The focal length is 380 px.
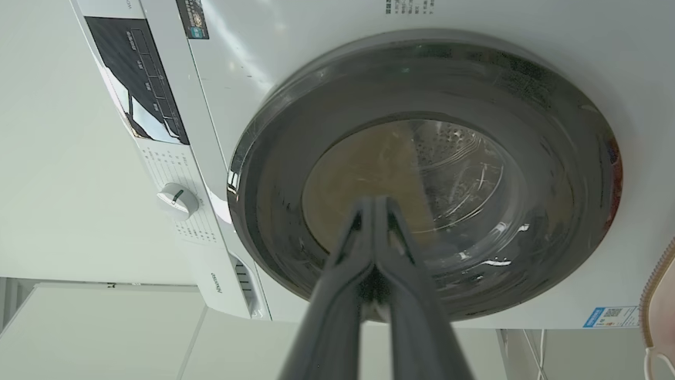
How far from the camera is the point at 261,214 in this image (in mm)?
505

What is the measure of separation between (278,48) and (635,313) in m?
0.741

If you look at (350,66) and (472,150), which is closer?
(350,66)

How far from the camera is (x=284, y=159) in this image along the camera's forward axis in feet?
1.479

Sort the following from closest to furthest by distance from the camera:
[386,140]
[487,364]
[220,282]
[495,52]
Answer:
[495,52] → [386,140] → [220,282] → [487,364]

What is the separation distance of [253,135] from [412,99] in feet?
0.578

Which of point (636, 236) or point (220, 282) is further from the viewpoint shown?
point (220, 282)

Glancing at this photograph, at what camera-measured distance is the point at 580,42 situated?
356 mm

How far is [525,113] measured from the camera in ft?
1.220

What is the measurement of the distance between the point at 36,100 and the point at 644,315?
154.5 centimetres

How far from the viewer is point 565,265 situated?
514 millimetres

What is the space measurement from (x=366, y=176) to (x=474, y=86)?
0.207 metres

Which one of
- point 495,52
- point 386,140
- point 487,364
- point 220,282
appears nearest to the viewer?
point 495,52

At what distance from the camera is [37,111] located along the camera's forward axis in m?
1.186

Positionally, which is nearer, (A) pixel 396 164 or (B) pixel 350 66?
(B) pixel 350 66

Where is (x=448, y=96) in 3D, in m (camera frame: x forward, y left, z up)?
(0.373, -0.111, 0.095)

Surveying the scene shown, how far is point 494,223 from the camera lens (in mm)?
558

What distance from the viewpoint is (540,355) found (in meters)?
1.207

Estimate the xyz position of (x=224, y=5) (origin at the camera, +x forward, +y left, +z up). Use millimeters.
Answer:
(372, 109, 178)

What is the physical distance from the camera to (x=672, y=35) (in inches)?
13.44

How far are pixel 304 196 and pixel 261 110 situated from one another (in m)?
0.143

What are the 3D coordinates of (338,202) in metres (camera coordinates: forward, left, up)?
(0.545, -0.001, -0.017)

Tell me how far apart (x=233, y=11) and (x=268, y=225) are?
0.875 feet
